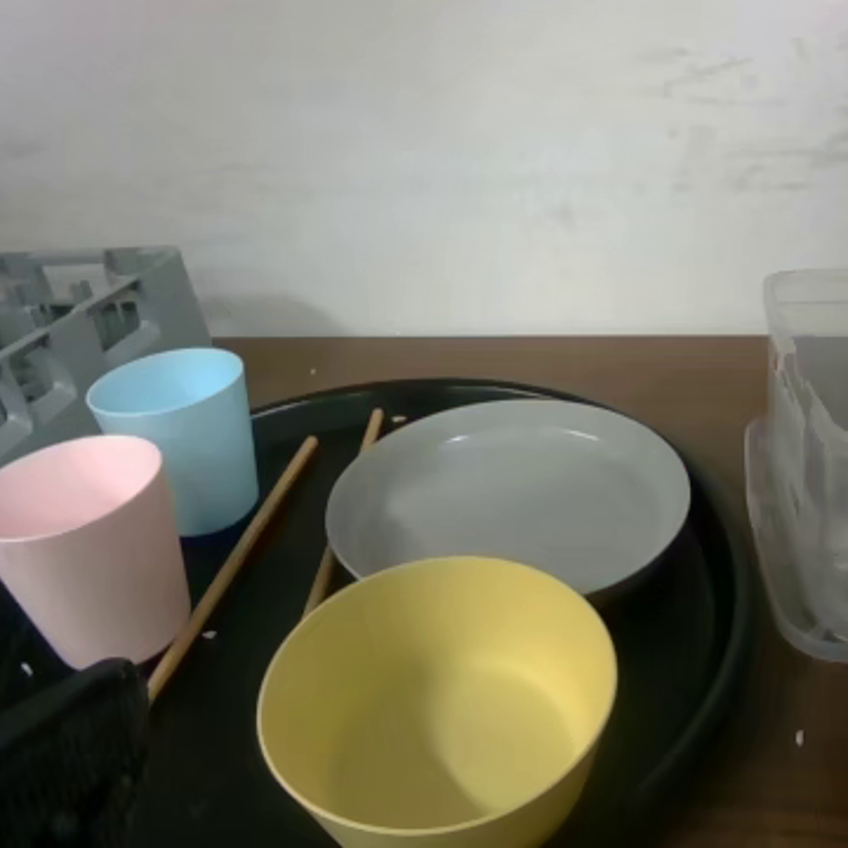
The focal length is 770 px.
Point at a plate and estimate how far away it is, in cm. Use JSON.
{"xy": [542, 484], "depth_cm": 43.6}
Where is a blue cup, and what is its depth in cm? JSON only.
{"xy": [201, 408], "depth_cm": 36.9}
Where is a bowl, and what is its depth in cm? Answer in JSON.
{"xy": [444, 679], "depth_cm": 30.5}
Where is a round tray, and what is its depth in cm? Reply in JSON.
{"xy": [213, 802], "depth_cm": 27.6}
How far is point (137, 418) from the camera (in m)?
0.360
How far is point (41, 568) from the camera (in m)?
0.290
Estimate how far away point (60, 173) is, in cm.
64.4
